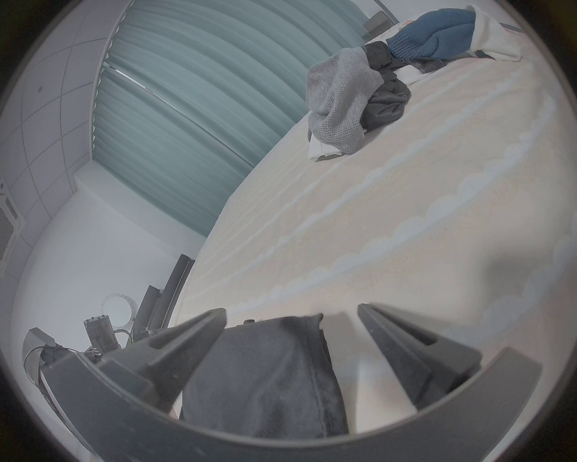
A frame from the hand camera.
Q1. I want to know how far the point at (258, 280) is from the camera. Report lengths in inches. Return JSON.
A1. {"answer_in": 8.5}

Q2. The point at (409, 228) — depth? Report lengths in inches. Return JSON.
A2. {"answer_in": 3.7}

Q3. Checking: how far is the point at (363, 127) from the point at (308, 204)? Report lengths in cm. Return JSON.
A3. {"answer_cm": 14.7}

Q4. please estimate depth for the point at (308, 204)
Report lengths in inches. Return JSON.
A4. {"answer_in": 8.8}

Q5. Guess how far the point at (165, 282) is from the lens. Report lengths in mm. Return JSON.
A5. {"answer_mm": 1866}

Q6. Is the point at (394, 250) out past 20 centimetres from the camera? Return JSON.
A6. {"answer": false}

